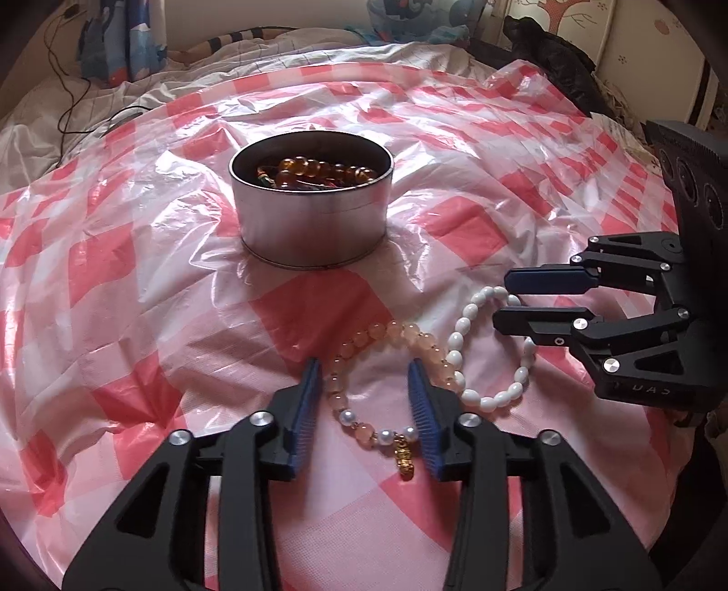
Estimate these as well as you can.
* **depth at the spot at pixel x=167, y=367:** 10.6 cm.
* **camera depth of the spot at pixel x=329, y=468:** 9.4 cm.
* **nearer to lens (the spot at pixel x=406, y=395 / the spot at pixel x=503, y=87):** The spot at pixel x=406, y=395.
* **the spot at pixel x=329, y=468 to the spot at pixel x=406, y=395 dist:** 4.6 cm.
